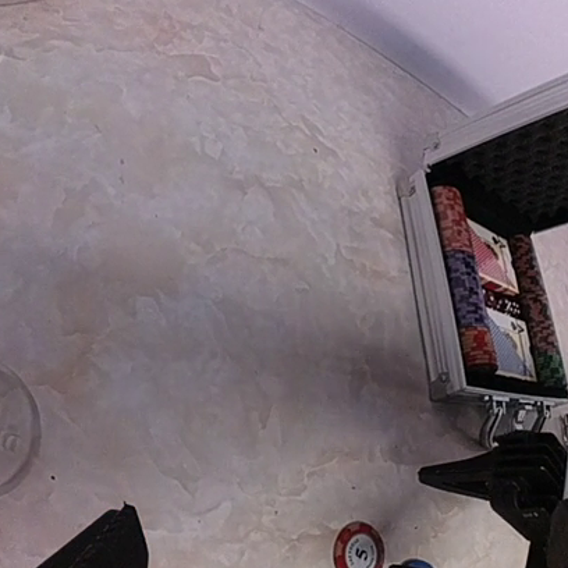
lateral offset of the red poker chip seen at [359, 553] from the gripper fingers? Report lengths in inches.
Right 0.5 inches

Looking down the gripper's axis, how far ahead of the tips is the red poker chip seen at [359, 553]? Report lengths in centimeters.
Approximately 11.4 centimeters

